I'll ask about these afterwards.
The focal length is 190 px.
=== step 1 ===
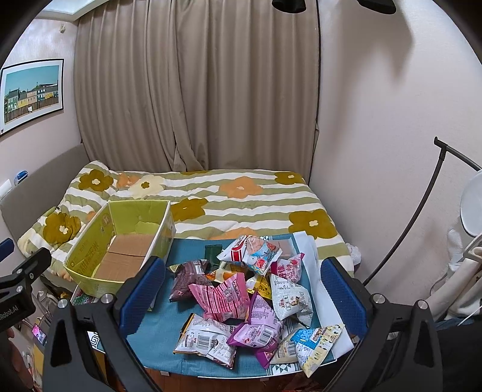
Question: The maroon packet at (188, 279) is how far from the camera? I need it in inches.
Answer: 14.5 inches

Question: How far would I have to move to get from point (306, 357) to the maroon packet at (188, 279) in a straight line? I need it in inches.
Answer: 11.2 inches

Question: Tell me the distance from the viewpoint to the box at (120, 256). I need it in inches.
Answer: 18.6 inches

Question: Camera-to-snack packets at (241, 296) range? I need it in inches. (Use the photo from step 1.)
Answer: 13.5 inches

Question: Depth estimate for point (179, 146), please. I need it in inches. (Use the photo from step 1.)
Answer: 53.8 inches

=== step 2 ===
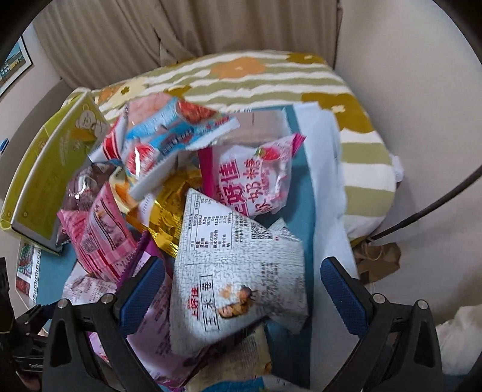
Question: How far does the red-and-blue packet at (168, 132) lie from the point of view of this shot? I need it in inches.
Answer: 4.9 inches

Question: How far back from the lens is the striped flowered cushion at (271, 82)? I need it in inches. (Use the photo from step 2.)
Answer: 24.9 inches

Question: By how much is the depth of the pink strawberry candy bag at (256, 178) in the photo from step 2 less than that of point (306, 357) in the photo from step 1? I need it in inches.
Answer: 2.4 inches

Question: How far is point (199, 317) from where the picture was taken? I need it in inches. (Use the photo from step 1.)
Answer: 12.8 inches

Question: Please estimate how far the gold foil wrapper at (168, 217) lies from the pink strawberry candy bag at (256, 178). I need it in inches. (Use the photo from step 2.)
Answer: 3.2 inches

